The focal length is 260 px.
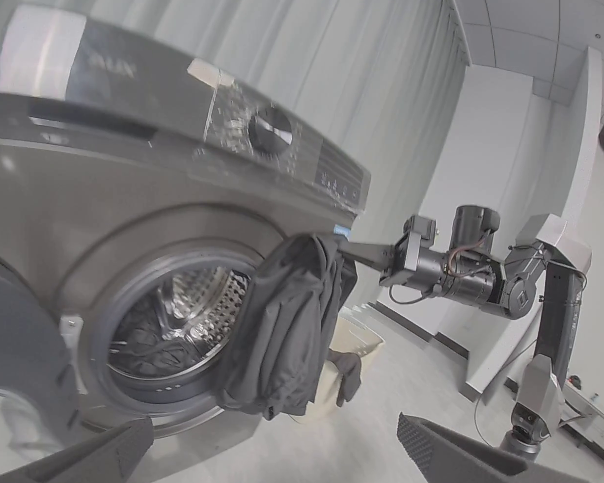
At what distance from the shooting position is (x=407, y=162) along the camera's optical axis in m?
1.956

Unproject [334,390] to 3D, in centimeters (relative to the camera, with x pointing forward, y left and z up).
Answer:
(75.1, -12.0, -48.7)

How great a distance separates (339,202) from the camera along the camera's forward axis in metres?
0.455

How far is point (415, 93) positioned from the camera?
167.8 cm

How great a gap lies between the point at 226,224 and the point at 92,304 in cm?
19.3

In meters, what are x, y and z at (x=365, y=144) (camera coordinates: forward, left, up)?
(1.450, -0.362, 0.559)

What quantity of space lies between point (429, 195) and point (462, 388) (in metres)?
1.809

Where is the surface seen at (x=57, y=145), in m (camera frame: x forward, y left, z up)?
(0.155, 0.199, 0.093)

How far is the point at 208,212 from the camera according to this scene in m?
0.303

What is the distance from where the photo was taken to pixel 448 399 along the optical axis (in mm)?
1372

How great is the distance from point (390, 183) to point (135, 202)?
1.862 meters

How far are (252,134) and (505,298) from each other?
362 mm

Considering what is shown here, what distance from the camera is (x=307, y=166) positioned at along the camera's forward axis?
0.375m

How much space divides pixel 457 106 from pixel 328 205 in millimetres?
2879

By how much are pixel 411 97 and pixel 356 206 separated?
5.324ft

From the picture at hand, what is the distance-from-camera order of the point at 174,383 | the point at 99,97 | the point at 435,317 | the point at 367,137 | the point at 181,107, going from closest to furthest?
the point at 99,97
the point at 181,107
the point at 174,383
the point at 367,137
the point at 435,317

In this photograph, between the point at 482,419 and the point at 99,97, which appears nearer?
the point at 99,97

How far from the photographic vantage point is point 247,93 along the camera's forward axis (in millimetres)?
277

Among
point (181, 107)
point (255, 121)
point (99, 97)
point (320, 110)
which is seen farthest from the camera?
point (320, 110)

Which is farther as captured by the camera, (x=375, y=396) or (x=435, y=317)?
(x=435, y=317)

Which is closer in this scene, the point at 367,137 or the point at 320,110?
the point at 320,110

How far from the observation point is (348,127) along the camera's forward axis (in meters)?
1.282

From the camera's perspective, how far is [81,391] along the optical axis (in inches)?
8.73
